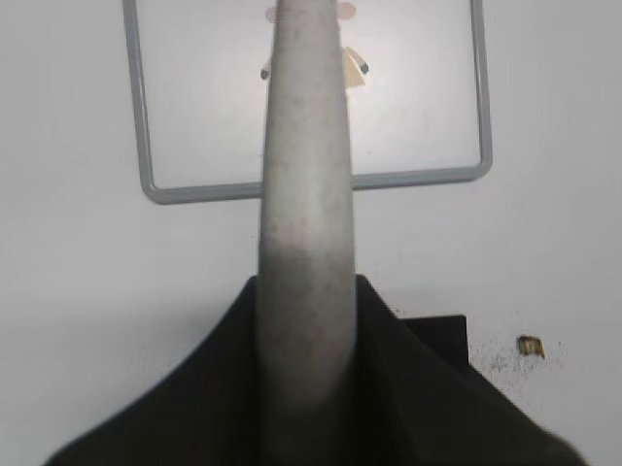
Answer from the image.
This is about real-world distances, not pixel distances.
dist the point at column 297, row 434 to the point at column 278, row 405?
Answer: I get 6 mm.
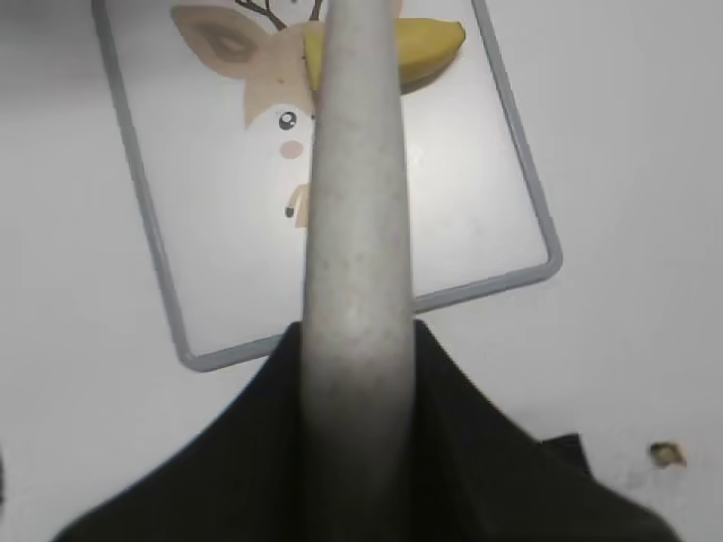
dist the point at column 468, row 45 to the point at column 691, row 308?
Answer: I get 194 mm.
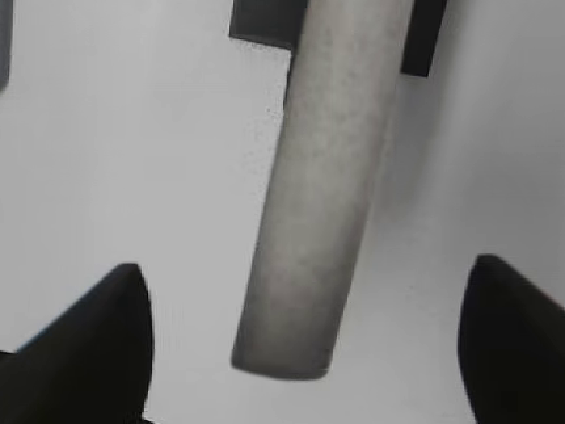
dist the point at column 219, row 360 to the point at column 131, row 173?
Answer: I get 95 mm.
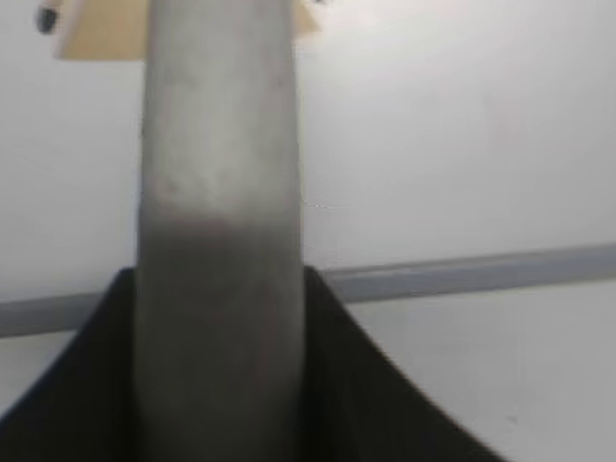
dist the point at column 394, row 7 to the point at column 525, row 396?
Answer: I get 95 mm.
